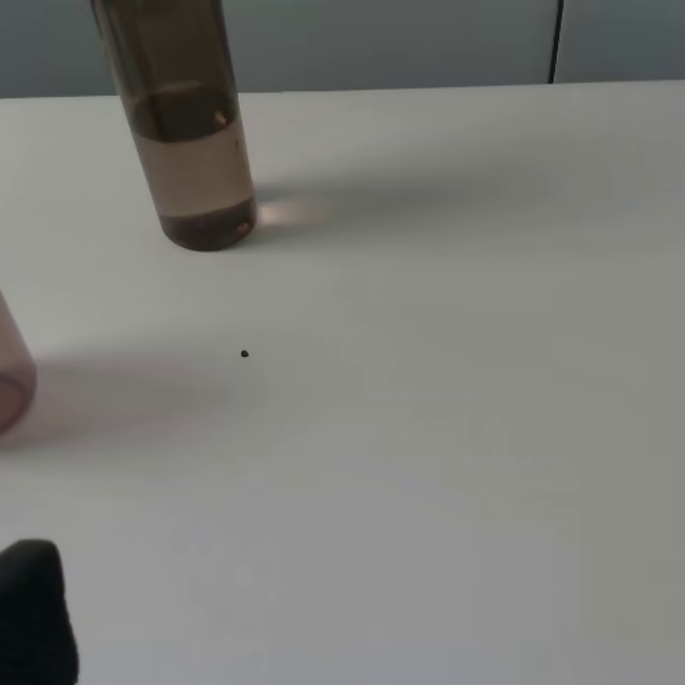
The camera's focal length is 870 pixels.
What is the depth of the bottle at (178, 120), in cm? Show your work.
Actual span ≈ 5.7 cm
Opposite edges: (132, 129), (238, 110)
Apparent span = √((238 − 132)² + (129 − 110)²) = 108 px
Distance from the camera = focal length × actual span / apparent span = 870 × 5.7 / 108 = 45.9 cm
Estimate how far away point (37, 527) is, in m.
0.40
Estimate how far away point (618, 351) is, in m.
0.46
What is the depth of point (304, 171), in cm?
57.2
